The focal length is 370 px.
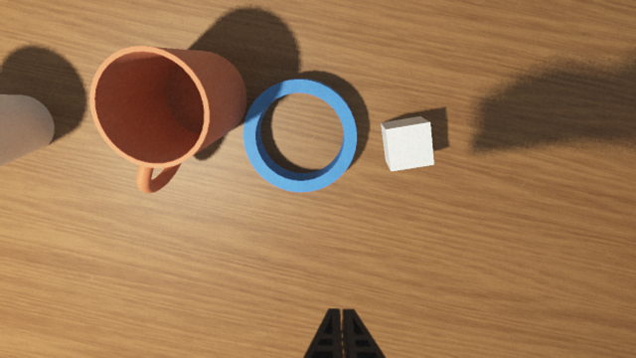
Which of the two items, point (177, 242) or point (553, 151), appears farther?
point (177, 242)

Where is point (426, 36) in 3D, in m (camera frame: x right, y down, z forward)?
(0.091, -0.119, 0.312)

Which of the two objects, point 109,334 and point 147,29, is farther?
point 109,334

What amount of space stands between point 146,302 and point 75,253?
0.090 m

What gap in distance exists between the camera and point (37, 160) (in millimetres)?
361

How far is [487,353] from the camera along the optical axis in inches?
15.88

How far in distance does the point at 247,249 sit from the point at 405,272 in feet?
0.531

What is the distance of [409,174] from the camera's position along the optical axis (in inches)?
13.70

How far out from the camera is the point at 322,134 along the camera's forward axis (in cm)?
34.1

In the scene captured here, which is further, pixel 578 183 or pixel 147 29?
pixel 578 183

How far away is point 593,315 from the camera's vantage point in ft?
1.259

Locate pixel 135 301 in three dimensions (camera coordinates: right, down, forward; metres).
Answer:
(-0.197, 0.133, 0.404)

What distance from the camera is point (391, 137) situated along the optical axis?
11.93 inches

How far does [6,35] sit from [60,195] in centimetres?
14.9

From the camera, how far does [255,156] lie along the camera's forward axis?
325 millimetres

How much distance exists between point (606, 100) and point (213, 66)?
328mm

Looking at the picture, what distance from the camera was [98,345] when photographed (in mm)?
424

